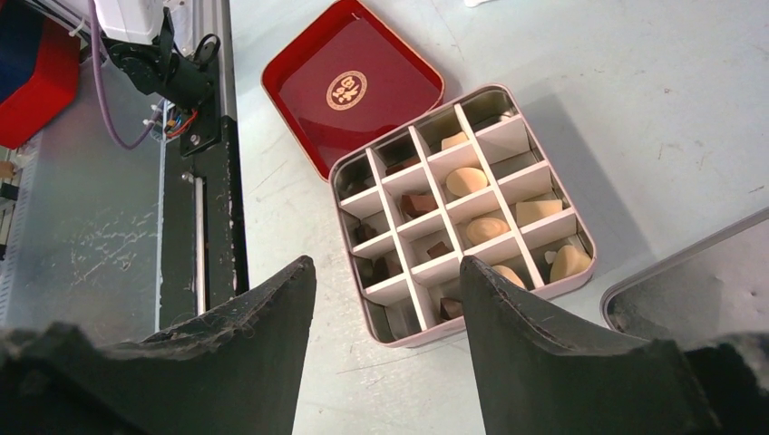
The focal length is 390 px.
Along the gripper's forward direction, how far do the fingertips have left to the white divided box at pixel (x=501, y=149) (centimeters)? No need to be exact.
19 centimeters

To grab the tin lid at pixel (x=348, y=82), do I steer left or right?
left

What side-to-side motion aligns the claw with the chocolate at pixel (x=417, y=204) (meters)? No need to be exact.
right by 0.03 meters

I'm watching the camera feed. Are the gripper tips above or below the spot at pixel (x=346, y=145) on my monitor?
below

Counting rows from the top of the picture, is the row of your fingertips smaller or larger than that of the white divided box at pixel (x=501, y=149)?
larger

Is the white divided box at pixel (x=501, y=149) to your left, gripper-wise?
nope

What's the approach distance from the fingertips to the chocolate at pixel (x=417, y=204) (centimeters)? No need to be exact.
16 centimeters

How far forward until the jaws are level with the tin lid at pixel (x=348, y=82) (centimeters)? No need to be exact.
36 centimeters

